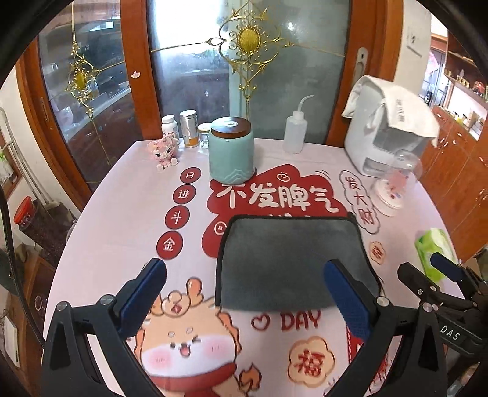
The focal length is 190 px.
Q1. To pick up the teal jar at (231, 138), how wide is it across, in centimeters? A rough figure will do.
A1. ~10 cm.

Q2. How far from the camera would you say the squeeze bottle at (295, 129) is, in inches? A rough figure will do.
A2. ~19 in.

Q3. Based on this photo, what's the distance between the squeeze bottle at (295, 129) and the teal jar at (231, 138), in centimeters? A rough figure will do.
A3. ~23 cm.

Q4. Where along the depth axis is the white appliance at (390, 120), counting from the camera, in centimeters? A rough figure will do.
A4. ~31 cm.

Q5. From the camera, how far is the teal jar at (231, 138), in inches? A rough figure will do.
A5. ~14 in.

